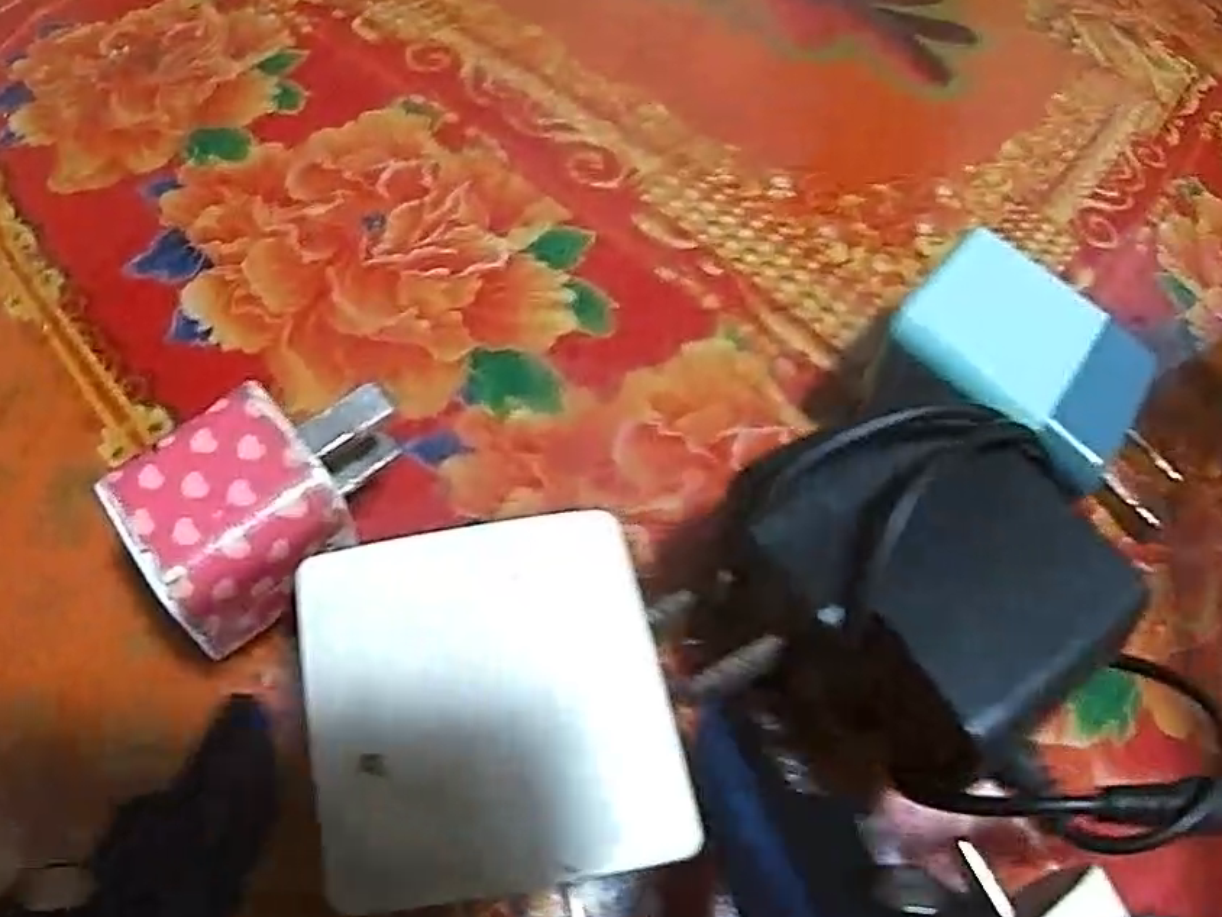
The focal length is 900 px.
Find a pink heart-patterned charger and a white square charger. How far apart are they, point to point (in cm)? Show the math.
Pink heart-patterned charger: at (232, 536), depth ≈ 11.7 cm
White square charger: at (494, 710), depth ≈ 11.0 cm
Offset in the image plane ≈ 4.1 cm
Depth offset = 11.7 - 11.0 = 0.7 cm
Distance = √(offset in the image plane² + depth offset²) = √(4.1² + 0.7²) = 4.2 cm
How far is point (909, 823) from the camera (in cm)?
12.7
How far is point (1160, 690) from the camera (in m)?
0.13
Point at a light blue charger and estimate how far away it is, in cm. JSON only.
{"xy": [1022, 359], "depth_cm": 13.0}
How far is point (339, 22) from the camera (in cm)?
23.5
